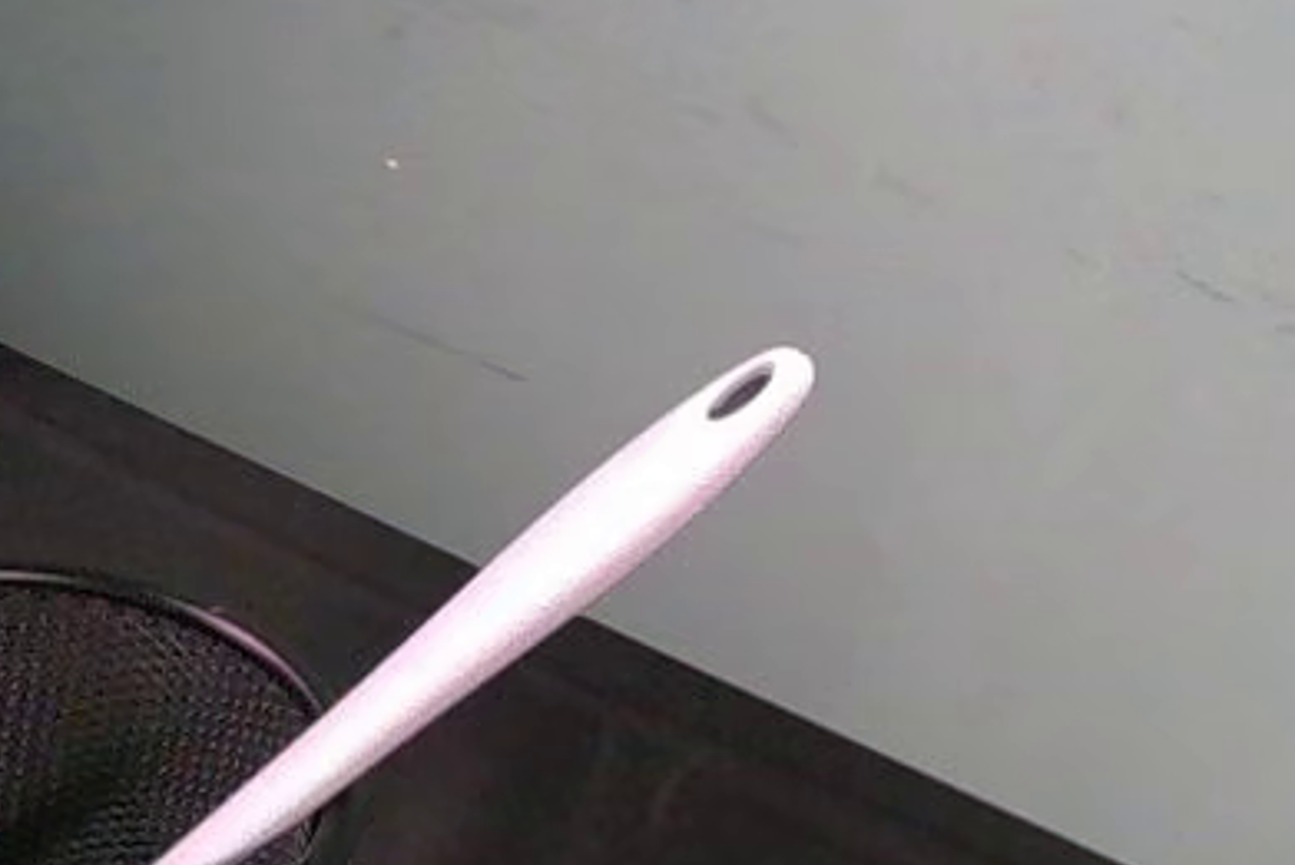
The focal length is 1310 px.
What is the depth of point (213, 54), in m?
0.759
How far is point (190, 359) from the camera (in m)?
0.842
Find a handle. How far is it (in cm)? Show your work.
Pixel: (611, 521)
Edges: (417, 632), (469, 693)
Span in the image = √((469 − 417)² + (693 − 632)²) = 80 px
Real span ≈ 1.1 cm
Distance from the camera = focal length × real span ÷ span in the image = 1310 × 1.1 ÷ 80 = 18.0 cm
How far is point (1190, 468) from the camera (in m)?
0.673
